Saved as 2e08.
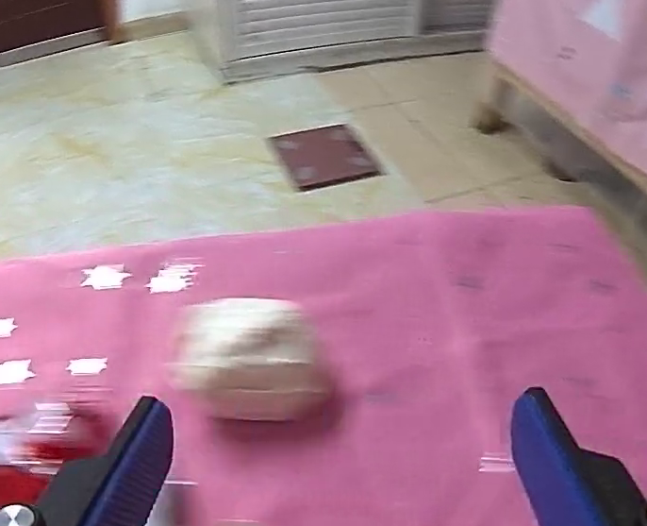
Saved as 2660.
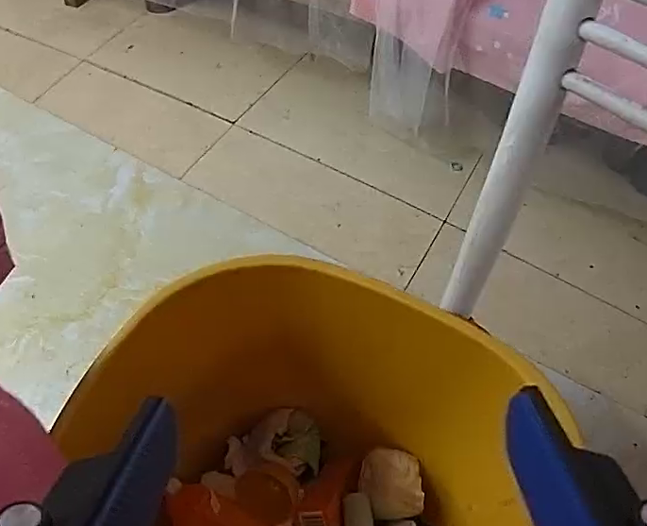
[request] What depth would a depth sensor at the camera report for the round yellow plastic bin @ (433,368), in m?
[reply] The round yellow plastic bin @ (433,368) sits about 0.30 m away.
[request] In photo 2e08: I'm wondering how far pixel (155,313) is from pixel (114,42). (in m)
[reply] The distance is about 2.33 m.
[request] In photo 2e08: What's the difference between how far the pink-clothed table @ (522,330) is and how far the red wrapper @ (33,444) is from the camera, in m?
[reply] 0.09 m farther.
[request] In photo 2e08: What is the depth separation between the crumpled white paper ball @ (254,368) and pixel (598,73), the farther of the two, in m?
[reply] 1.07 m more distance.
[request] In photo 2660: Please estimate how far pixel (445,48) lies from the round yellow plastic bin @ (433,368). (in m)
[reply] Close to 0.84 m.
